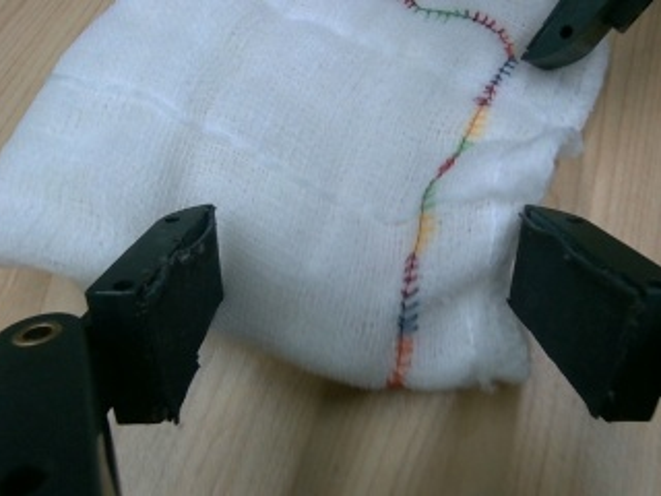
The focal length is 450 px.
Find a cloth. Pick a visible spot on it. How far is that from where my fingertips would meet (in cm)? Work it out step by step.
Where the fingertips would meet: at (378, 256), depth: about 11.2 cm
Cloth: at (356, 118), depth: about 11.0 cm
Ahead = object depth - fingertip depth = 11.0 - 11.2 = -0.2 cm
Right of the fingertips: about -0.6 cm
Down from the fingertips: about -3.4 cm
Straight-line distance = sqrt(ahead^2 + right^2 + down^2) = sqrt((-0.2)^2 + (-0.6)^2 + (-3.4)^2) = 3.5 cm
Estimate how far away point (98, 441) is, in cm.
5.0
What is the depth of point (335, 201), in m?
0.103
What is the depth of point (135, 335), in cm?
6.8
